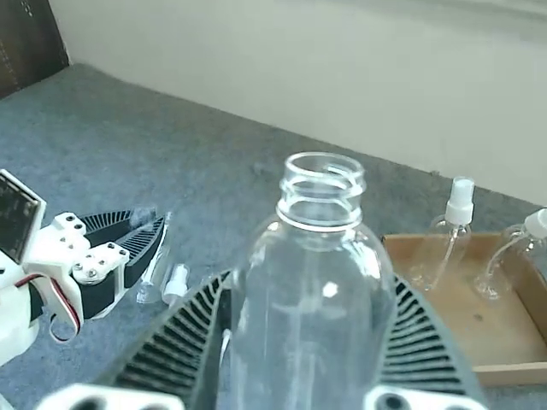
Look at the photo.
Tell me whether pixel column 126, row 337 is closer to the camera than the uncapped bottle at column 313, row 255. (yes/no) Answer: No
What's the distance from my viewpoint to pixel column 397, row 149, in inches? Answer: Looks like 22.6 in.
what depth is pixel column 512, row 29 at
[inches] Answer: Looks like 16.3 in.
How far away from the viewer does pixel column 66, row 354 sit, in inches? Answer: 14.1 in, roughly.
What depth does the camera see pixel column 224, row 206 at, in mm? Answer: It's about 492 mm away.
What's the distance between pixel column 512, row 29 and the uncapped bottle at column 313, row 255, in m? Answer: About 0.445 m apart.
